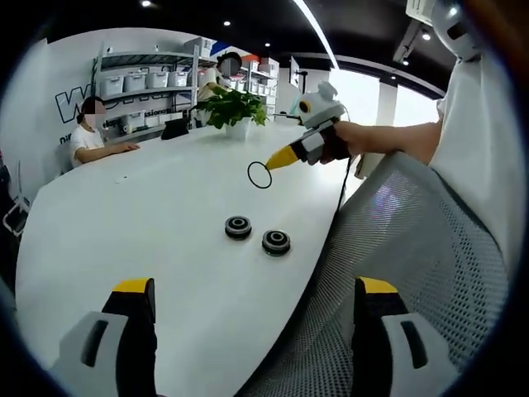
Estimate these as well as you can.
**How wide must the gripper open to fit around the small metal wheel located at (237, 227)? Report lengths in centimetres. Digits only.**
4.2

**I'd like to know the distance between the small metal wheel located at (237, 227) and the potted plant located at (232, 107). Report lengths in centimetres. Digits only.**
77.0

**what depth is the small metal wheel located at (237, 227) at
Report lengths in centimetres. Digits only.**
27.3

